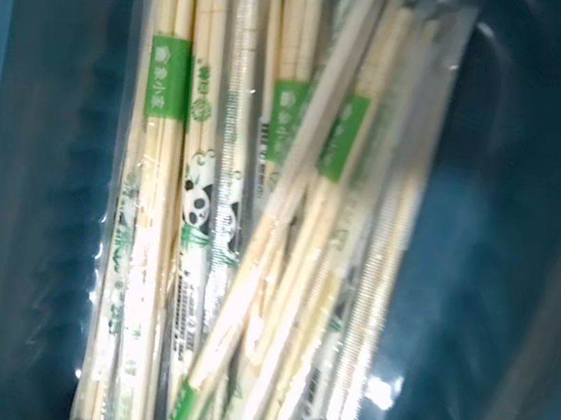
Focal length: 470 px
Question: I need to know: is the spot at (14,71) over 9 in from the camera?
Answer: no

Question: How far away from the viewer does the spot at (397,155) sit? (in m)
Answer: 0.158 m

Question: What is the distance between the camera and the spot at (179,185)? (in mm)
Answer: 177 mm

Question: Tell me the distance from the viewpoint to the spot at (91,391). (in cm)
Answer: 19.7 cm

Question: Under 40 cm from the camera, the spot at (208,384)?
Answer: yes

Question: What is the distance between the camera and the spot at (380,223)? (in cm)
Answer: 16.7 cm

